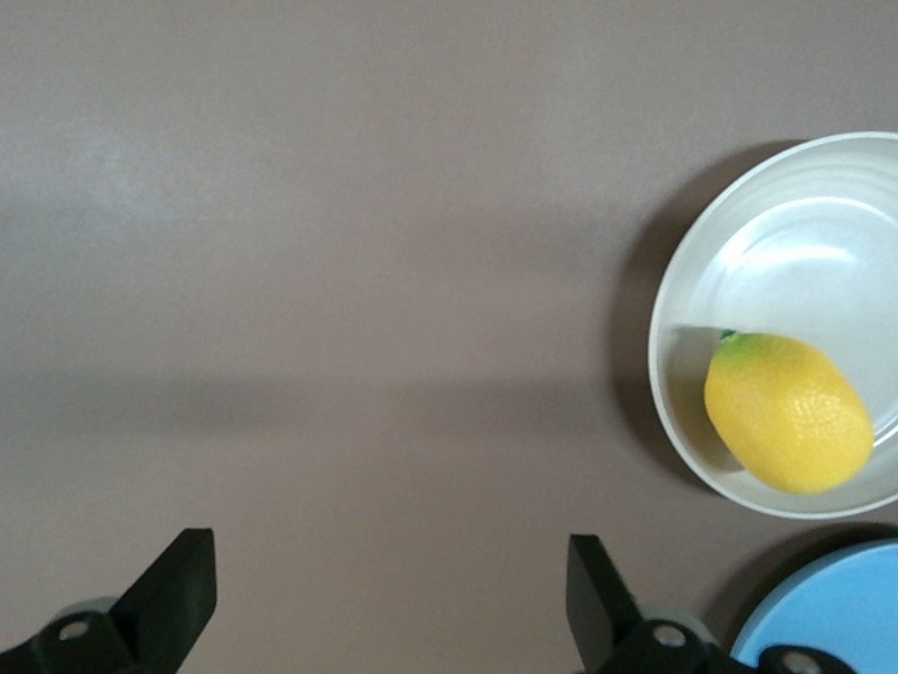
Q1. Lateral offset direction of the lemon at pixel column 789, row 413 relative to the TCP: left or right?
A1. right

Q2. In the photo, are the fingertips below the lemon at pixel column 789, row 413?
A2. yes

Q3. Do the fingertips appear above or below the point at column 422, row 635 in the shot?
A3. above

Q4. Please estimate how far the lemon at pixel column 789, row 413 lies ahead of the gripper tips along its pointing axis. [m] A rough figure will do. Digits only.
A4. 0.10

